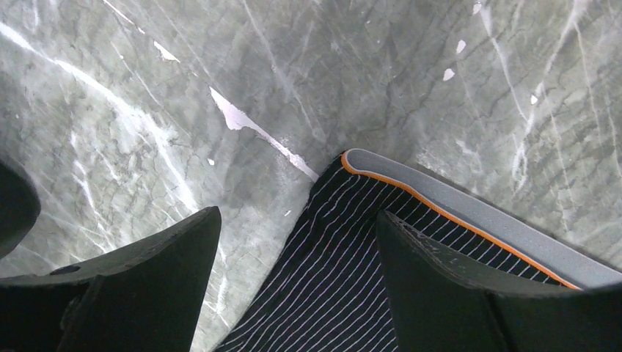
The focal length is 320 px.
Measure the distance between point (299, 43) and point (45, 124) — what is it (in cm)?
13.2

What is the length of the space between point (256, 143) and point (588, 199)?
150 mm

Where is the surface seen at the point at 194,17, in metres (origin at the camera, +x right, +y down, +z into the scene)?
(-0.047, -0.064, 0.126)

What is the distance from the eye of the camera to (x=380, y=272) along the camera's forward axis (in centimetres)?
16.6

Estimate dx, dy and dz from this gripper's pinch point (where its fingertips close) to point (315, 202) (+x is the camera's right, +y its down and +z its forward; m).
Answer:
(0.009, -0.006, 0.005)

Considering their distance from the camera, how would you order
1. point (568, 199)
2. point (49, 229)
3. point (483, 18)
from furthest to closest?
point (49, 229), point (568, 199), point (483, 18)

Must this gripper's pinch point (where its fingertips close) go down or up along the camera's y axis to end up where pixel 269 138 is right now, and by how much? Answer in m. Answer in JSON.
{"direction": "up", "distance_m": 0.035}

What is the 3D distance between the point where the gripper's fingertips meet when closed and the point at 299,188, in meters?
0.01

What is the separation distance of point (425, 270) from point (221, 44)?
11.4cm

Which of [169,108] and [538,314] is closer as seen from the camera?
[538,314]

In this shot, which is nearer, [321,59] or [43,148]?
[321,59]

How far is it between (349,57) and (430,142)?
0.05 m

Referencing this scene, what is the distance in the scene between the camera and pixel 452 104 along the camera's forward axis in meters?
0.13

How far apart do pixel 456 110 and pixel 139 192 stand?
0.16 metres

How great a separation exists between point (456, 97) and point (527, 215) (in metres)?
0.07

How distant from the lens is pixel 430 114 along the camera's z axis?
0.13 meters

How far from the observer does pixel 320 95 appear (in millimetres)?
133

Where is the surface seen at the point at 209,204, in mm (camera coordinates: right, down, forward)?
(-52, 13, 162)

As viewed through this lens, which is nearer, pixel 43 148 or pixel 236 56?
pixel 236 56

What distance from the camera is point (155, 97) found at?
0.14 meters

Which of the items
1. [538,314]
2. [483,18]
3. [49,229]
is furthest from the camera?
[49,229]

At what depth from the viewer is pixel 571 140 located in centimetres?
12.9

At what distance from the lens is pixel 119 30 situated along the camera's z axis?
0.13 m

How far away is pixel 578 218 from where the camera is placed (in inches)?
5.61

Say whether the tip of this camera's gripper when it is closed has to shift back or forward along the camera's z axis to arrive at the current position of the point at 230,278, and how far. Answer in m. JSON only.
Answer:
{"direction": "forward", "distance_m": 0.031}

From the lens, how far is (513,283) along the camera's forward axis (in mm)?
67

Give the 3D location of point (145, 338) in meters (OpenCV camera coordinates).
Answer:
(-0.044, 0.043, 0.083)
